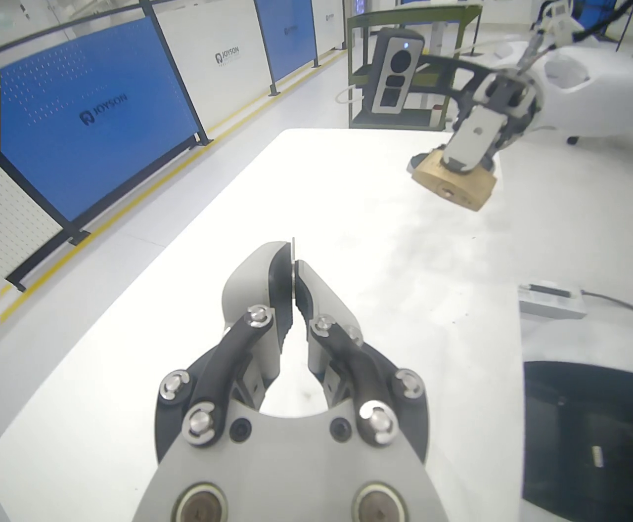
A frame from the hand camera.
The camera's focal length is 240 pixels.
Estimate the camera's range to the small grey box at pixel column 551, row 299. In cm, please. about 80.1cm
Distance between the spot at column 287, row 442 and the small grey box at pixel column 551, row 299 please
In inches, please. about 46.9in
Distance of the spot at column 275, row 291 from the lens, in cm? about 10.9cm
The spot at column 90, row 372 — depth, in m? about 0.321m
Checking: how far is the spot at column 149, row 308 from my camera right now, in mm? about 379mm
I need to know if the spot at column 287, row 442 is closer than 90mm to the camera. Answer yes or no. yes
